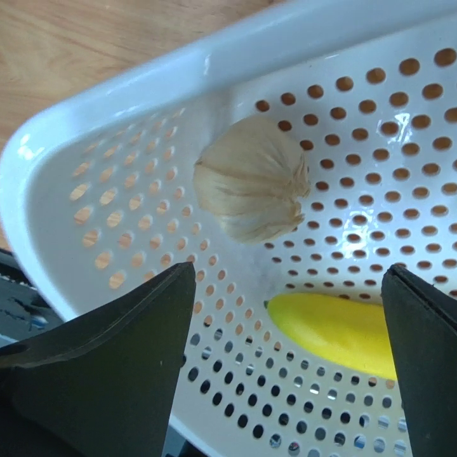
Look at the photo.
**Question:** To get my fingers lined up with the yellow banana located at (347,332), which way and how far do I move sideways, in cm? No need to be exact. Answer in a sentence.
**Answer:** For the fingers to line up with the yellow banana located at (347,332), the hand should shift 3 cm to the right.

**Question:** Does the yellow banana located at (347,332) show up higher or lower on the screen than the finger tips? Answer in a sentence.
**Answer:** In the picture, the yellow banana located at (347,332) appears lower than the finger tips.

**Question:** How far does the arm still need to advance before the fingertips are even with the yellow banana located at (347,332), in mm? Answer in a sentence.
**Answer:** Along the tool axis, the yellow banana located at (347,332) sits beyond the tool tip by 10 mm.

